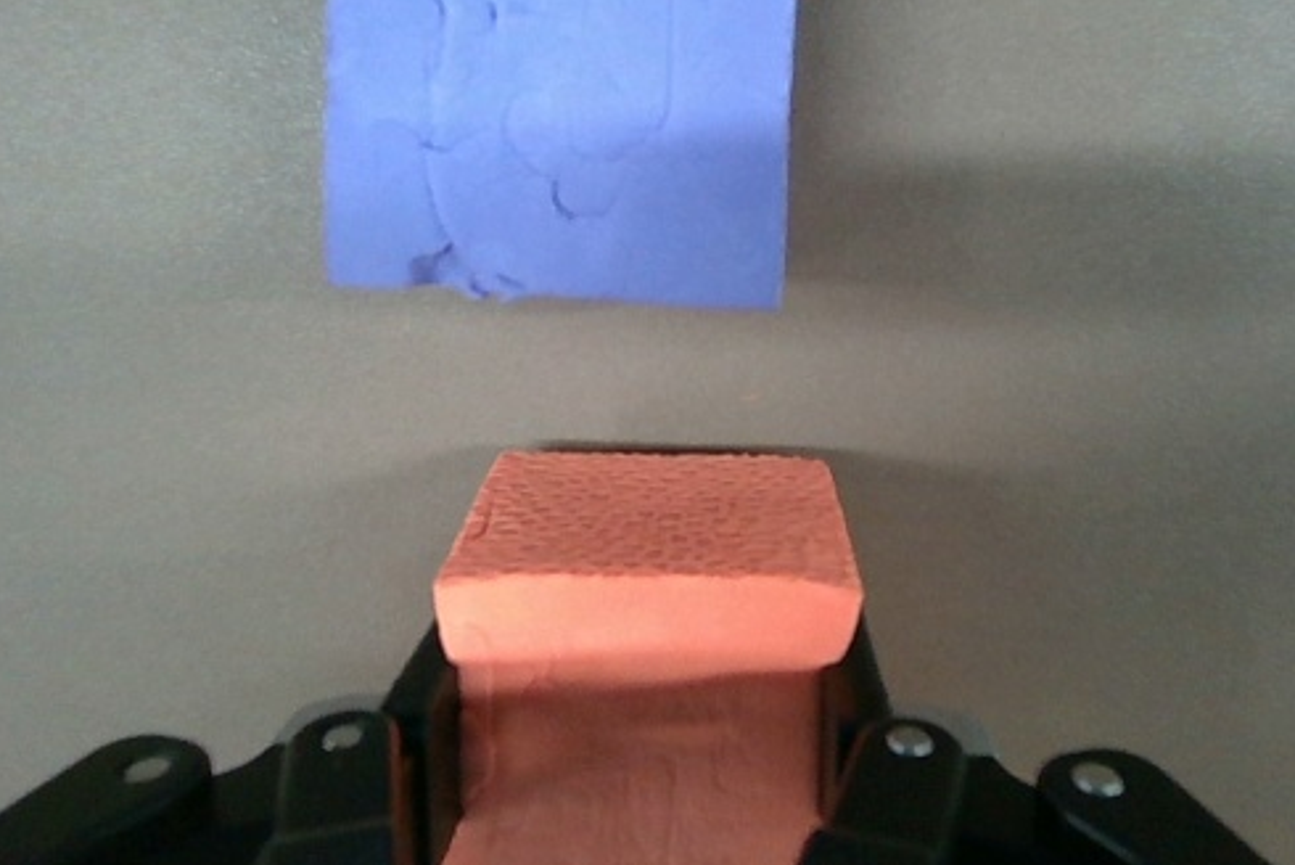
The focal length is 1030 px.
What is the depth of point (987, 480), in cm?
20.0
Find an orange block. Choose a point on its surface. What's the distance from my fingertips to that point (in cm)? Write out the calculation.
Where the fingertips would meet: pixel (652, 690), depth: about 16.4 cm
Orange block: pixel (646, 609), depth: about 13.5 cm
Ahead = object depth - fingertip depth = 13.5 - 16.4 = -2.9 cm
Right of the fingertips: about 0.1 cm
Down from the fingertips: about -2.2 cm
Distance = sqrt(ahead^2 + right^2 + down^2) = sqrt((-2.9)^2 + 0.1^2 + (-2.2)^2) = 3.6 cm
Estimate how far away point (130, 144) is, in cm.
19.4
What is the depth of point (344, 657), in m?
0.21
